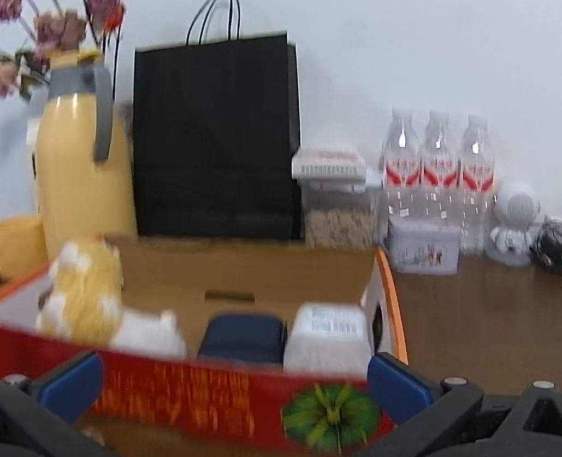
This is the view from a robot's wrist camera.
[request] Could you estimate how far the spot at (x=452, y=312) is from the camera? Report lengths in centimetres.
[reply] About 43.5 cm from the camera.
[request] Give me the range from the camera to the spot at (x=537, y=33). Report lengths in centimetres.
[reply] 54.5 cm, roughly.
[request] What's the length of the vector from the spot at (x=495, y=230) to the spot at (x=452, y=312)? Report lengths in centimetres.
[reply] It's about 26.3 cm.
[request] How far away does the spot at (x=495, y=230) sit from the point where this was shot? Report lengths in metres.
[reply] The spot at (x=495, y=230) sits about 0.619 m away.
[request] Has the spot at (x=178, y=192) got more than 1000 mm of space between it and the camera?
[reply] nope
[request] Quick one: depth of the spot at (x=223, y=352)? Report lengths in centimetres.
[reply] Estimated at 29.2 cm.
